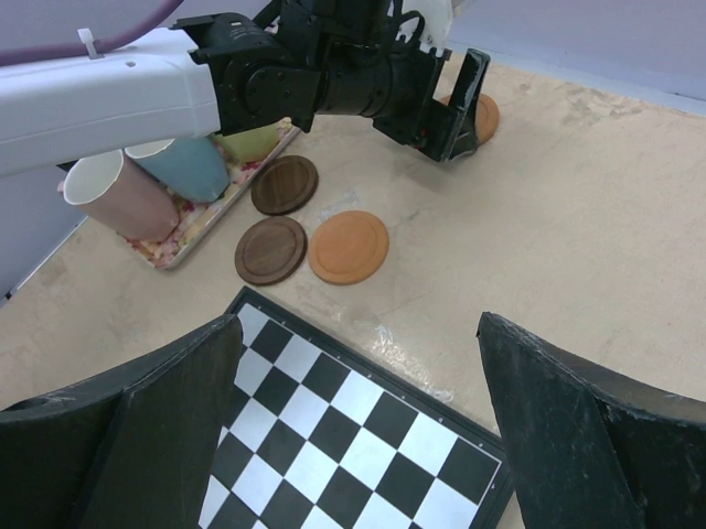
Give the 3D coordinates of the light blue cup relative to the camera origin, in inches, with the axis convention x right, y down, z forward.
(-7.8, -4.8, 19.6)
